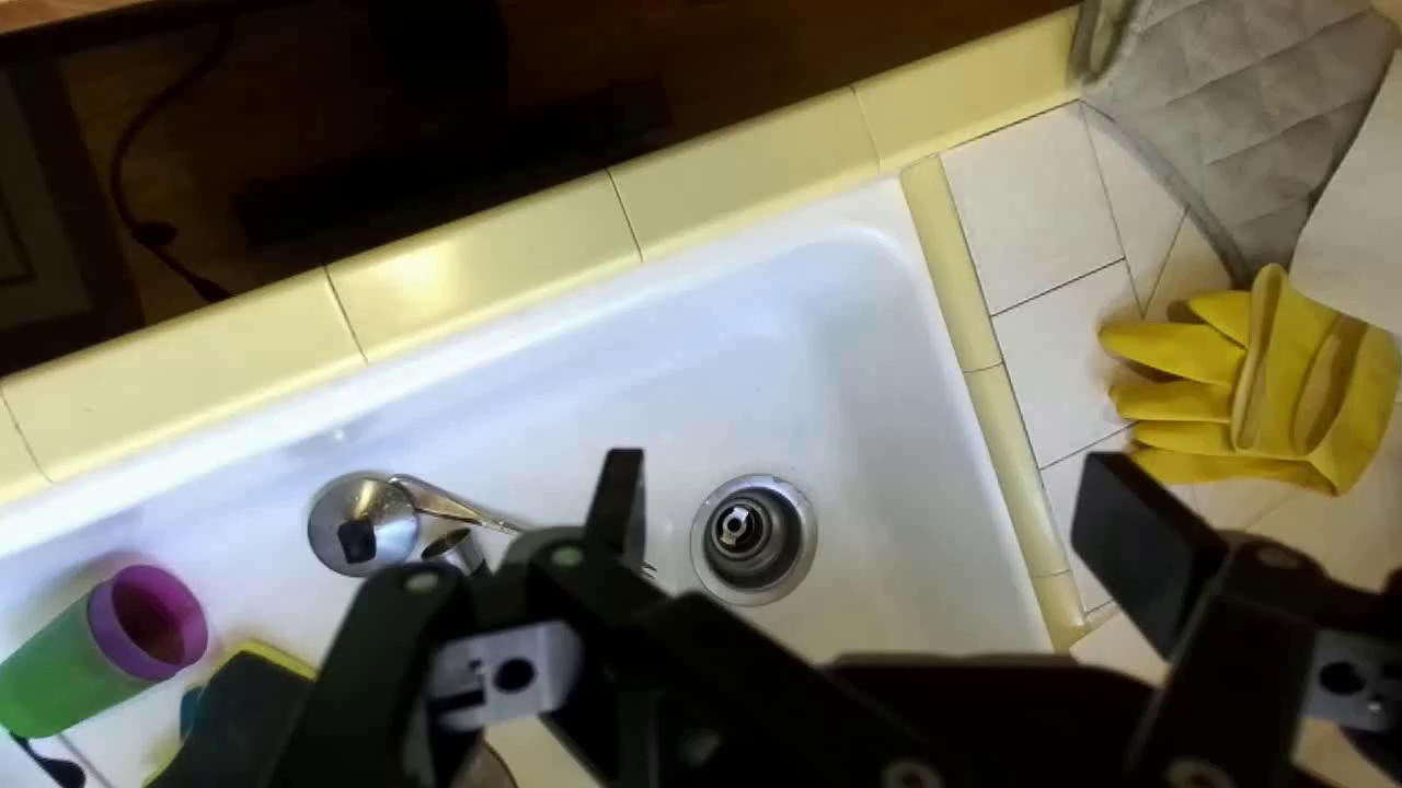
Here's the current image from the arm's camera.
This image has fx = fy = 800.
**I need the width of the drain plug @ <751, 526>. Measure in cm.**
10.7 centimetres

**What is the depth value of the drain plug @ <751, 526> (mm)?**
Roughly 685 millimetres from the viewpoint.

